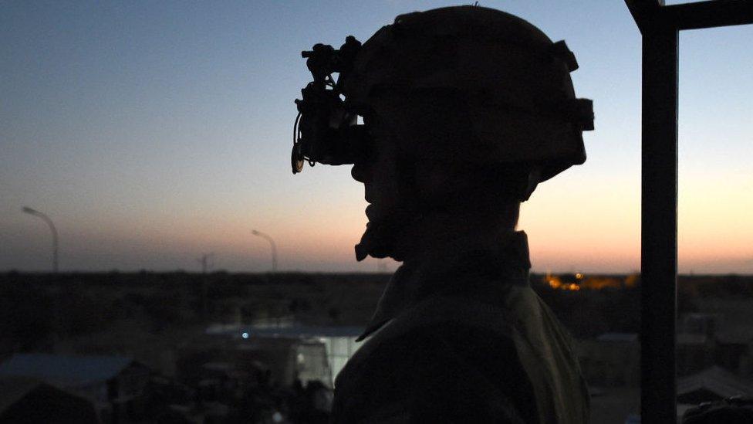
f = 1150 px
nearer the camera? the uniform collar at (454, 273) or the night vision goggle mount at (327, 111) The uniform collar
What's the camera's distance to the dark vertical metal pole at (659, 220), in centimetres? ~178 centimetres
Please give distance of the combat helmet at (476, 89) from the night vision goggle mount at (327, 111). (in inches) ~9 inches
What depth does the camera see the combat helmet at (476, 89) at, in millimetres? ~1246 millimetres
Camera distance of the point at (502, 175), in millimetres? ~1294 millimetres
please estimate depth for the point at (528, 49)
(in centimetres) ~131 centimetres
